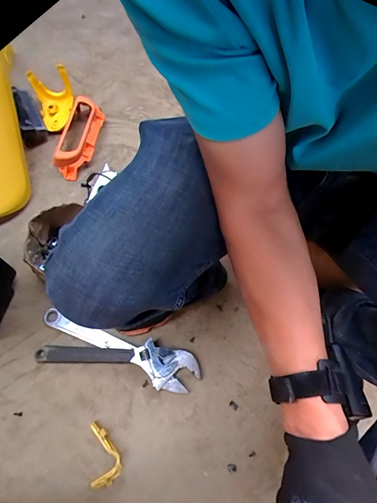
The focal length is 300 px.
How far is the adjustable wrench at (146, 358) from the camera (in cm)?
63.2
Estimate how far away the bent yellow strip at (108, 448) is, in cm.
57.2
